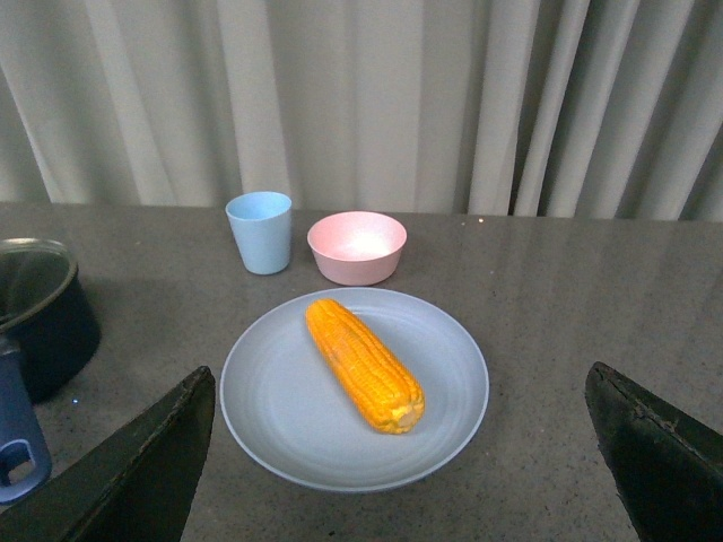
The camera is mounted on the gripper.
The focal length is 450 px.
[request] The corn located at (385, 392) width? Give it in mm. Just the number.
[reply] 48
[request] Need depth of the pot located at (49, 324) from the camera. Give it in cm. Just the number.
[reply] 38
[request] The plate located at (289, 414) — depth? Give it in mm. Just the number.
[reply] 375
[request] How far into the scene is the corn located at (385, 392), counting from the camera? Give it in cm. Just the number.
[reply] 34
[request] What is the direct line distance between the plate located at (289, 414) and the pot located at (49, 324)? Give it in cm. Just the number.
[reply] 22
